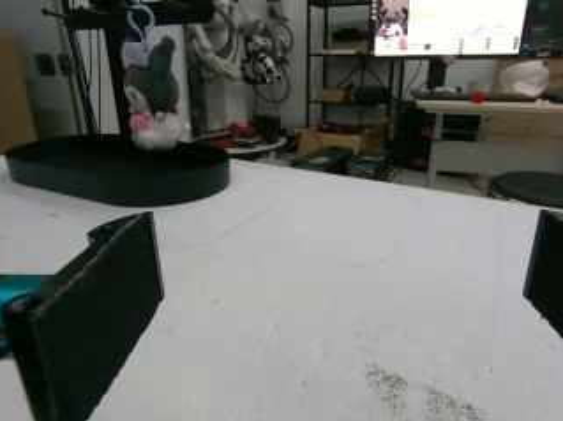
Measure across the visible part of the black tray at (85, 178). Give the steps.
Actual size: about 25.1 cm
Opposite edges: (7, 162), (229, 177)
Size in the image = sqrt((229 - 7)^2 + (177 - 162)^2) = 223 px
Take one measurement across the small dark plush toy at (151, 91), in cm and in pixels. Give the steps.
Actual size: about 10.1 cm
Opposite edges: (148, 57), (157, 148)
Size in the image = sqrt((157 - 148)^2 + (148 - 57)^2) = 91 px
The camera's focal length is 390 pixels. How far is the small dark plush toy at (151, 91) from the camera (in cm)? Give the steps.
Depth = focal length * actual size / size in the image = 390 * 10.1 / 91 = 43.3 cm
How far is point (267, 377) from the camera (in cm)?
17.3
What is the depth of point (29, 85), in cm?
213.1
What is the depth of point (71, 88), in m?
2.029
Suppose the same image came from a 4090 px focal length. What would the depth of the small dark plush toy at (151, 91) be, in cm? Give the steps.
Depth = focal length * actual size / size in the image = 4090 * 10.1 / 91 = 453.9 cm
